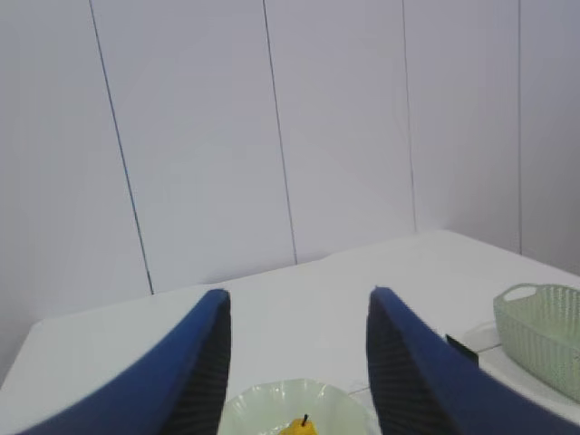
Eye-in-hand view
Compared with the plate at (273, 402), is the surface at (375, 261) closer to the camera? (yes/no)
no
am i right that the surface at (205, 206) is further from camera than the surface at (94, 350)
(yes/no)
yes
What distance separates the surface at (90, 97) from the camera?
40.5 inches
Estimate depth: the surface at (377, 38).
47.9 inches
